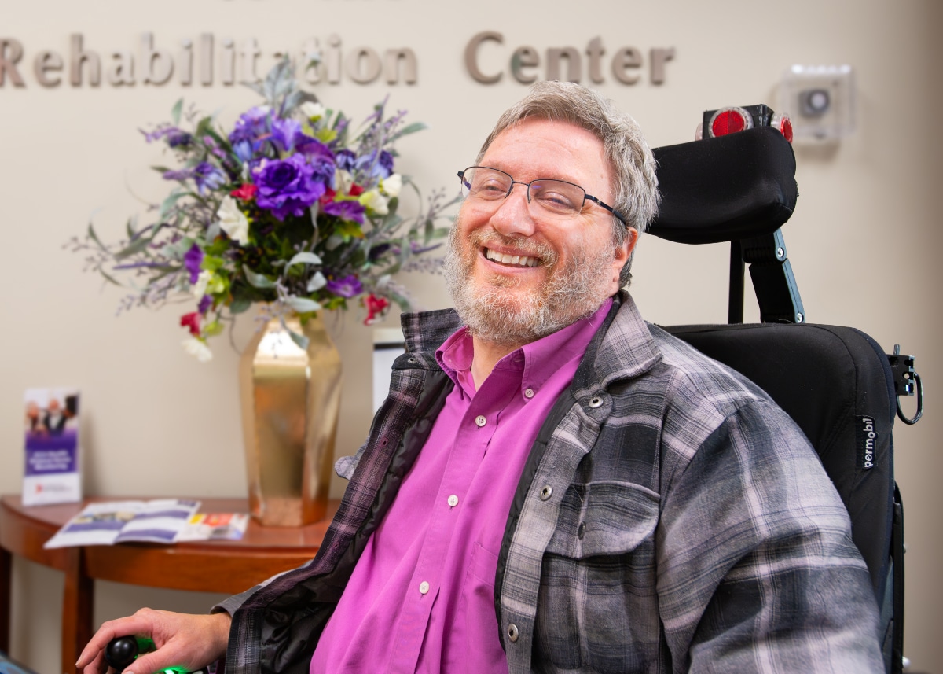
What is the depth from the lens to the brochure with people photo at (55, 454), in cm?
186.9
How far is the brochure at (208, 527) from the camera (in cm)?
166.5
